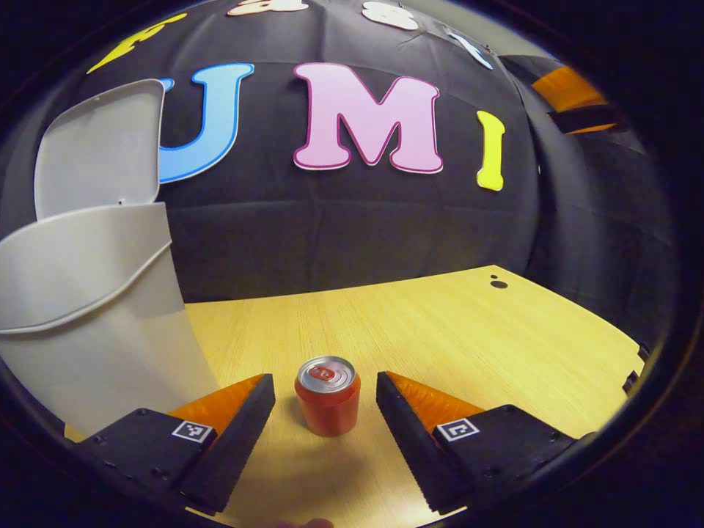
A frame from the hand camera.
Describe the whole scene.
A gripper with black and orange fingers is poised around a red drink can on a light wooden table. A white bin with its lid raised stands on the left. Behind the table hangs a dark fabric backdrop decorated with large colorful letters, including a blue U, a pink M and a yellow I.
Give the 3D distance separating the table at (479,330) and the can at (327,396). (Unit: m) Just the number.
0.399
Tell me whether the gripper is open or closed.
The gripper is open, with a gap between its two fingers.
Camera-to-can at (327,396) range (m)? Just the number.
0.172
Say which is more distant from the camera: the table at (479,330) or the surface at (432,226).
surface at (432,226)
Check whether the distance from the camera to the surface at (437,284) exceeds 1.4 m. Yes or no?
no
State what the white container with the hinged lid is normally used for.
Holding trash.
